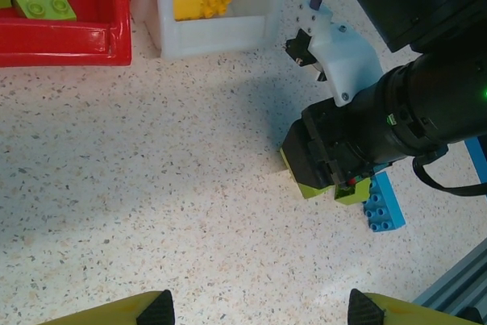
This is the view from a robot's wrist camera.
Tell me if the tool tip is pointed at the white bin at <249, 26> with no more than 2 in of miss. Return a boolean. False
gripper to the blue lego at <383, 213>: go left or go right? Right, that's it.
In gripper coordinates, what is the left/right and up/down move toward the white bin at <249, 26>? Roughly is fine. The sideways and vertical offset from the gripper's axis to the white bin at <249, 26> is 1 cm to the left and 8 cm up.
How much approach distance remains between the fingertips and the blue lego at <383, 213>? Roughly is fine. Roughly 23 cm.
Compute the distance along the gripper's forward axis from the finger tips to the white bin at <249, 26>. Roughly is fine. 26 cm from the fingertips.
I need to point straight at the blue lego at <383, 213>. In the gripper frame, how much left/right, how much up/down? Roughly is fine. It's 13 cm to the right and 10 cm down in the gripper's frame.
